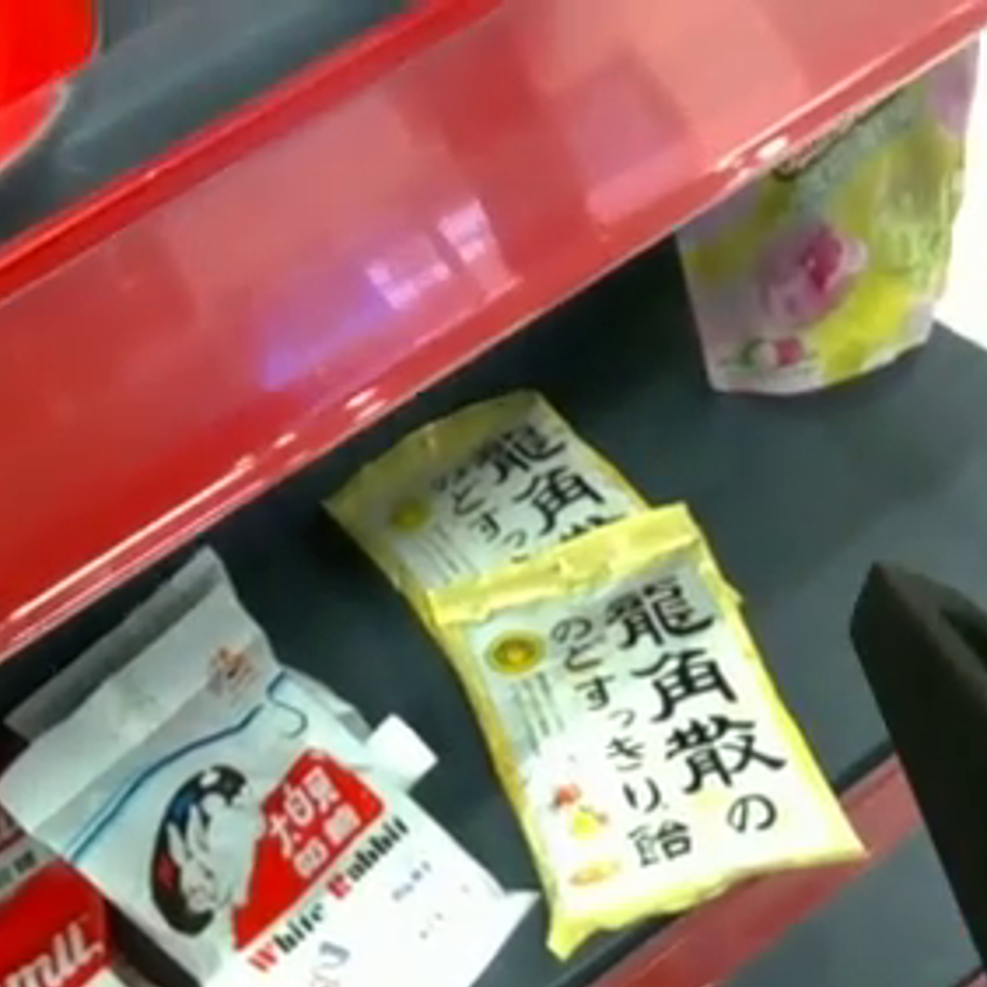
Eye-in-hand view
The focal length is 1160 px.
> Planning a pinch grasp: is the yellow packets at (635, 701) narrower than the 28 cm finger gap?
Yes.
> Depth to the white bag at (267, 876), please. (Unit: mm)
Approximately 500 mm.
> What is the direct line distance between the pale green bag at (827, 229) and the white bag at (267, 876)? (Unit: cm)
Approximately 41.4 cm.
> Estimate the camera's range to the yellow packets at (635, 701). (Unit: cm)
Approximately 52.0 cm.
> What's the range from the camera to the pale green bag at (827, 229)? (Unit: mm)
Approximately 565 mm.
